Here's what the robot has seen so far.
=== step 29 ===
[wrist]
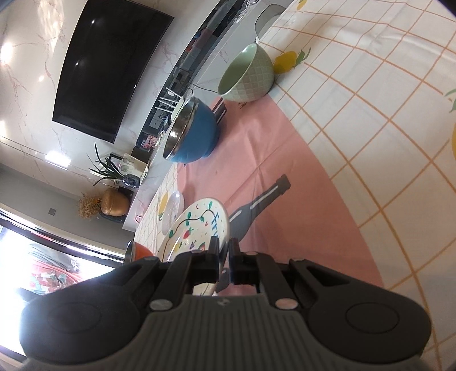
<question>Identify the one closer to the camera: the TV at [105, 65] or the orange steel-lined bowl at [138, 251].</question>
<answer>the orange steel-lined bowl</answer>
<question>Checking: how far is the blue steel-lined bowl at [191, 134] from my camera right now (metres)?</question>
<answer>0.320 m</answer>
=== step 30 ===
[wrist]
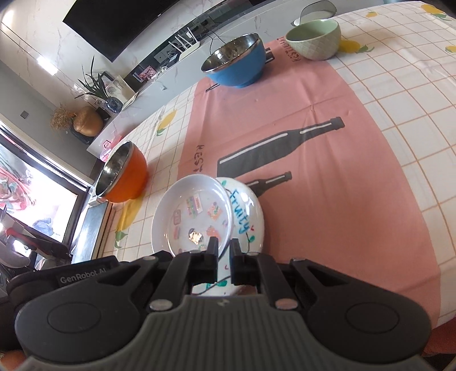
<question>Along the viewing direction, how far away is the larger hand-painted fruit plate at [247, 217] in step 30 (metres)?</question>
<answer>0.198 m</answer>
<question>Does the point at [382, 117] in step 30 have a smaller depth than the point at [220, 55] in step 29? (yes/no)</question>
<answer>yes</answer>
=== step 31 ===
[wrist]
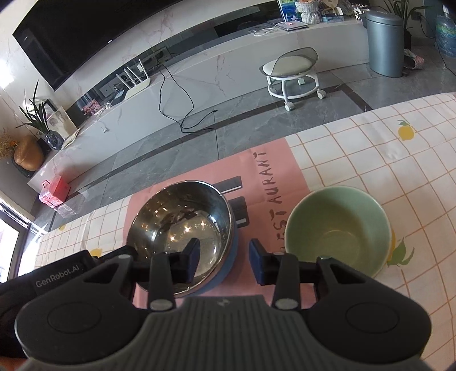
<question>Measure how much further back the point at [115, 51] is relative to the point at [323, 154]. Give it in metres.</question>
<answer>0.762 m</answer>
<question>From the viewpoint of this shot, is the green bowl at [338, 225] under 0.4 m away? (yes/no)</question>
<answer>yes</answer>
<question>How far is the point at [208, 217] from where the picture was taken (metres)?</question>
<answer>0.221 m</answer>
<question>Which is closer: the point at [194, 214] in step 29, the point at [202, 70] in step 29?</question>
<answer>the point at [194, 214] in step 29</answer>
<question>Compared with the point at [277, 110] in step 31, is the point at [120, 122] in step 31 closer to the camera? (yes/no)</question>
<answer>no</answer>
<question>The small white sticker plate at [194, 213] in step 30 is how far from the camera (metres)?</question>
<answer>0.193 m</answer>
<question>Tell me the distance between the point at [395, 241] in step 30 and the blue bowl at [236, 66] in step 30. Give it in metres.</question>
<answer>0.317 m</answer>
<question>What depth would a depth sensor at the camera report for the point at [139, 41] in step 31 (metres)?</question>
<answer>1.018 m</answer>
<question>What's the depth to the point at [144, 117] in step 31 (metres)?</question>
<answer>1.213 m</answer>
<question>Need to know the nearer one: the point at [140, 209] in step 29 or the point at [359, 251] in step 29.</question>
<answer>the point at [359, 251] in step 29</answer>
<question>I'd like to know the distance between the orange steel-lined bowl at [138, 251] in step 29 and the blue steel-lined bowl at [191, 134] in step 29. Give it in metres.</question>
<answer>0.247 m</answer>
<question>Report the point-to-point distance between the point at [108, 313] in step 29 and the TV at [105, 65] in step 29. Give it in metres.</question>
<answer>1.694 m</answer>
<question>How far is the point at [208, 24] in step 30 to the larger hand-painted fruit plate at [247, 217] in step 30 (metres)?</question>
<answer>1.623 m</answer>
